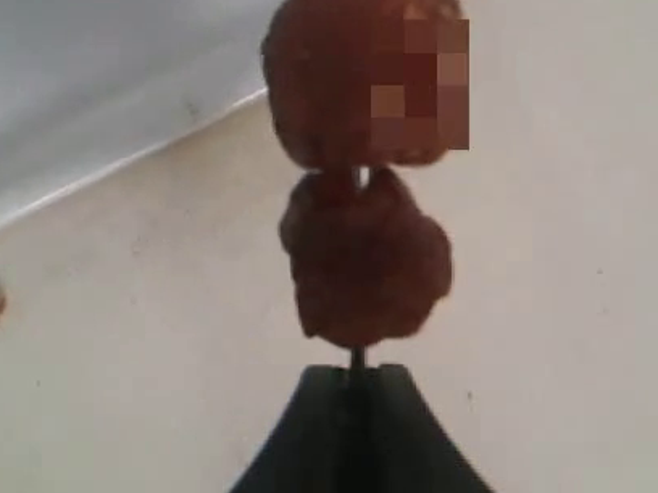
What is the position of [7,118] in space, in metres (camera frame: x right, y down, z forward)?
(-0.072, -0.029, 0.180)

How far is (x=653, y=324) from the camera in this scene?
172 mm

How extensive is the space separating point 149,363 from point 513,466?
8.0cm

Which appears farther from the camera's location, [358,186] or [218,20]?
[218,20]

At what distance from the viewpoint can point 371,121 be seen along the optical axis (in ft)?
0.299

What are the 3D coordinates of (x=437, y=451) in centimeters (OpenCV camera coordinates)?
(1.2, 2.3, 9.1)

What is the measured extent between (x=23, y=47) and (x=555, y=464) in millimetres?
149

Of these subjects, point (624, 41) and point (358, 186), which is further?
point (624, 41)

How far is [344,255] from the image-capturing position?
0.095 metres

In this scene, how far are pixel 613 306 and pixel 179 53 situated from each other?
0.369 ft

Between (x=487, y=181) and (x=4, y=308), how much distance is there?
0.359ft

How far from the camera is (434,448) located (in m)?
0.092

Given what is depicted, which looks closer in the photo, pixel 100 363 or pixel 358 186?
pixel 358 186

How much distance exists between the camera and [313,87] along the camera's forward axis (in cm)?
9.3

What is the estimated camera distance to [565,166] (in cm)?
17.8

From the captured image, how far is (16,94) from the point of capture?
181mm

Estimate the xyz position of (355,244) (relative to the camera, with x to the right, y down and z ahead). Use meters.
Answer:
(0.003, 0.000, 0.094)

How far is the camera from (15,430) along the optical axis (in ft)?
0.562

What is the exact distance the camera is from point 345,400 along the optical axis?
4.13 inches

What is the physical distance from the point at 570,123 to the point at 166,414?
110mm
